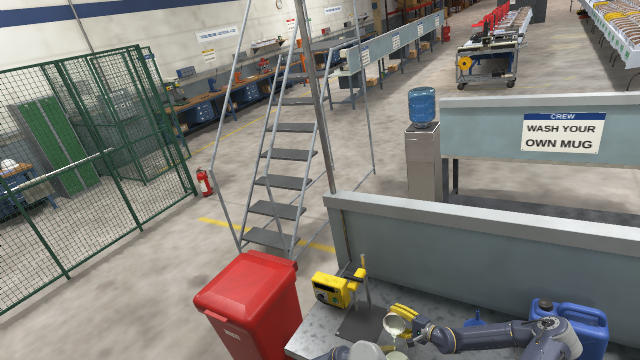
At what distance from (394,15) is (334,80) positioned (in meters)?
9.108

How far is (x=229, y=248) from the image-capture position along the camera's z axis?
391.1cm

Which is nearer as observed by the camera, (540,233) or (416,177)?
(540,233)

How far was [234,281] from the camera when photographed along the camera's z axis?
6.744 ft

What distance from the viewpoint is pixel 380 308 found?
1.706m

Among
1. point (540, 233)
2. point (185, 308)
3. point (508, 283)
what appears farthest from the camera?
point (185, 308)

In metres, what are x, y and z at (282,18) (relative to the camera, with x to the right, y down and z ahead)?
(-1.286, -5.539, 11.438)

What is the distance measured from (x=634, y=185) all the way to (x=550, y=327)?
3.817 metres

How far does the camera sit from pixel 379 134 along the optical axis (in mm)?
6327

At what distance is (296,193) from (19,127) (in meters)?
5.068

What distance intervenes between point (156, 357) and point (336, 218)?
2101 mm

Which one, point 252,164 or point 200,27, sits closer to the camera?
point 252,164

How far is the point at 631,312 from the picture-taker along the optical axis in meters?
1.265

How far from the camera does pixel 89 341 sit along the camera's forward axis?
3020mm

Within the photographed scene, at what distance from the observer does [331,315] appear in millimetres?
1730

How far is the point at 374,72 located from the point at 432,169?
9.076 metres

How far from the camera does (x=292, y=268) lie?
2.097m

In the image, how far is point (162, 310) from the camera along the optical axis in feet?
10.509

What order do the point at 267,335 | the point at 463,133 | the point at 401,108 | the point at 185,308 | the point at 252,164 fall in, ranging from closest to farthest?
the point at 267,335, the point at 463,133, the point at 185,308, the point at 252,164, the point at 401,108

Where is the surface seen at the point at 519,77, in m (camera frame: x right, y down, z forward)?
(4.802, -2.467, 8.028)

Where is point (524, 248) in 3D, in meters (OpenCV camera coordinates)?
(0.835, 0.280, 1.361)

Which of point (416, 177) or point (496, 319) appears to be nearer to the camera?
point (496, 319)

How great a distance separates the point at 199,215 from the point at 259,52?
7.473 m
